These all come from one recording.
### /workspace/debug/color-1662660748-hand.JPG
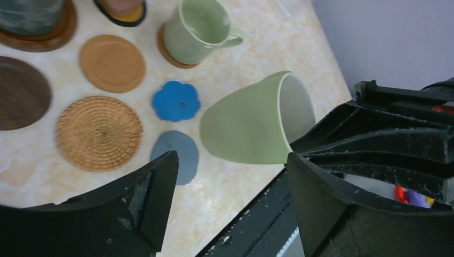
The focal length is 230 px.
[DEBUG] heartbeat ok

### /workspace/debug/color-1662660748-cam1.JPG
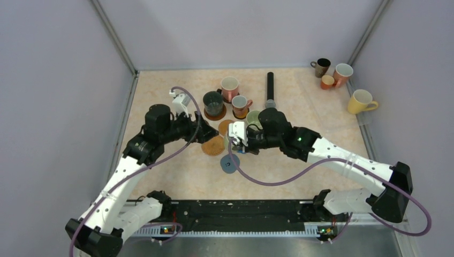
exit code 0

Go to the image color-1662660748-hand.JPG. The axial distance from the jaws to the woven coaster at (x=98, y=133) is 4.7 in.
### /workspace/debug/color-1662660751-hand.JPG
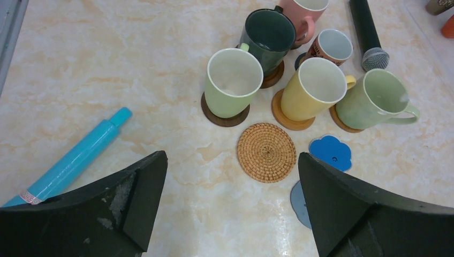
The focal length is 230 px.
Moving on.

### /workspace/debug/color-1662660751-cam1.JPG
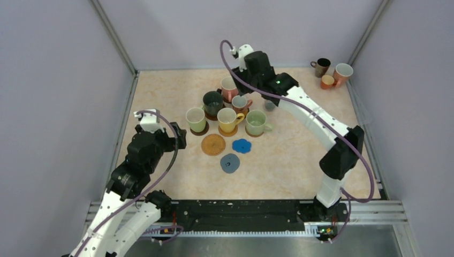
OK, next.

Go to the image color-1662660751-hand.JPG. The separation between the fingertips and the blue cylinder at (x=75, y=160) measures 11.0 in.
